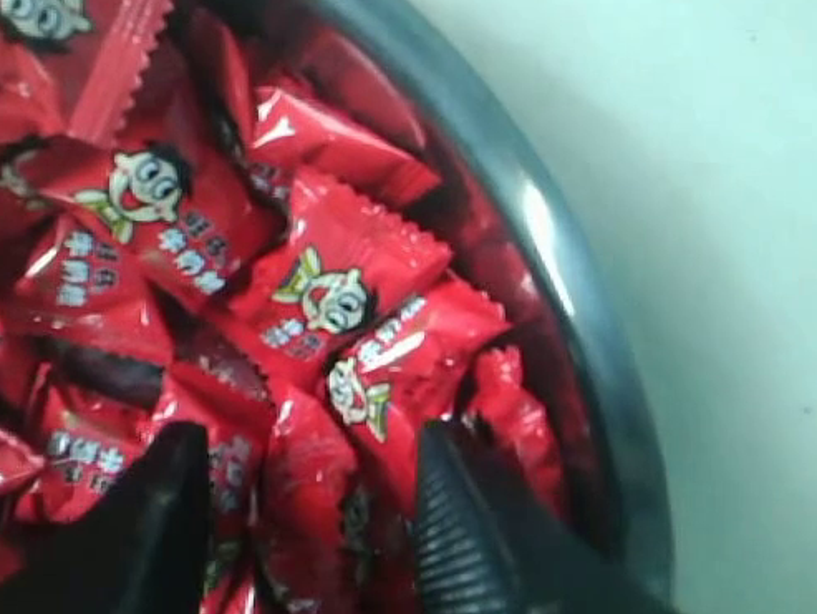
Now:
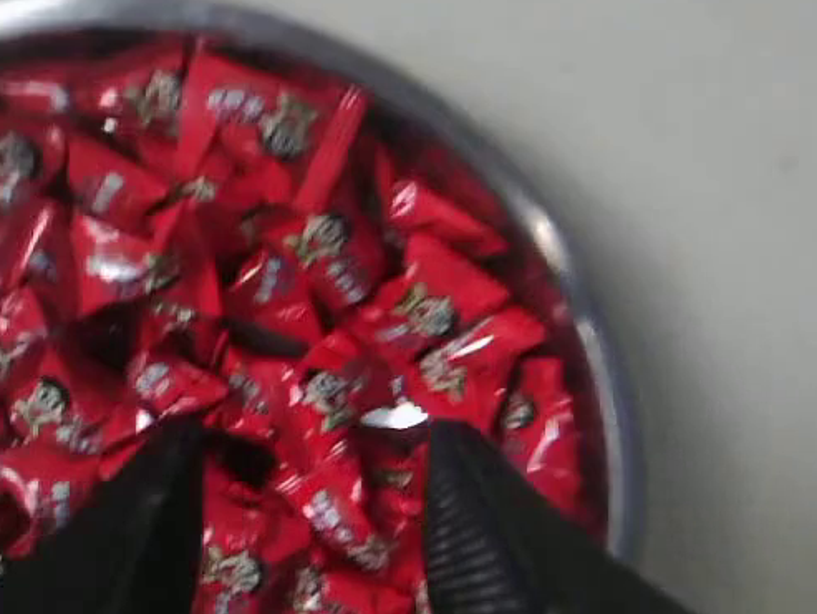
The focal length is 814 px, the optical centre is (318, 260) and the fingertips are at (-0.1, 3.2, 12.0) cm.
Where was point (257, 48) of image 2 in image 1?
out of view
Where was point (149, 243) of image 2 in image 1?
out of view
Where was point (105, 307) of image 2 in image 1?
out of view
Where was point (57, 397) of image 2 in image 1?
out of view
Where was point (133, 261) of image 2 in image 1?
out of view
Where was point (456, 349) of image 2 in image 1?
[375, 354]
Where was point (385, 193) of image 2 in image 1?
[241, 108]
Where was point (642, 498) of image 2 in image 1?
[665, 558]
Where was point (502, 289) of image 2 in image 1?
[439, 249]
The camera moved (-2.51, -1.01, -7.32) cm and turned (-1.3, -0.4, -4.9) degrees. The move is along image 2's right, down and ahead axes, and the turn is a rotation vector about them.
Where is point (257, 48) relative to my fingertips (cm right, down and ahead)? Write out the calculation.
Same point in image 1: out of view, so can't triangulate
Estimated depth ≈ 18.4 cm
Right of the camera = (x - centre x) × depth / focal length = (257 - 318) × 18.4 / 814 = -1.4 cm
Down from the camera = (y - centre y) × depth / focal length = (48 - 260) × 18.4 / 814 = -4.8 cm
Offset = (right, down, depth) - fingertips = (-1.4, -4.8, 18.4) - (-0.1, 3.2, 12.0) = (-1.3, -8.0, 6.4) cm
Would the fingertips close on that exact spot? no
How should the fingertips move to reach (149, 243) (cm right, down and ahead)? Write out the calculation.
Same point in image 1: out of view, so can't triangulate
Estimated depth ≈ 19.5 cm
Right of the camera = (x - centre x) × depth / focal length = (149 - 318) × 19.5 / 814 = -4.0 cm
Down from the camera = (y - centre y) × depth / focal length = (243 - 260) × 19.5 / 814 = -0.4 cm
Offset = (right, down, depth) - fingertips = (-4.0, -0.4, 19.5) - (-0.1, 3.2, 12.0) = (-3.9, -3.6, 7.5) cm
Would the fingertips close on that exact spot? no
